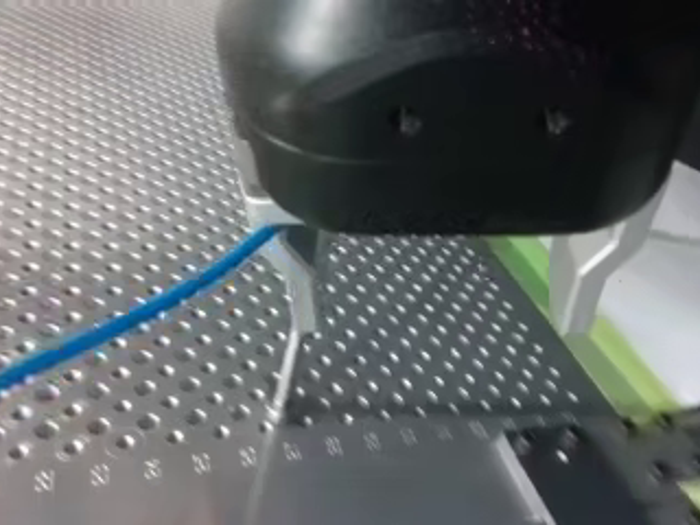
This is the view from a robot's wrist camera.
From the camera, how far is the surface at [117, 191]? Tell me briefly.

Maybe 43.9 cm.

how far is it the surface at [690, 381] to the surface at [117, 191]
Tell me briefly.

38.7 cm or so.

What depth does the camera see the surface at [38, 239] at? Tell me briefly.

38.3 cm, roughly.

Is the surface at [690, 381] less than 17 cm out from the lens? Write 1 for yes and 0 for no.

0

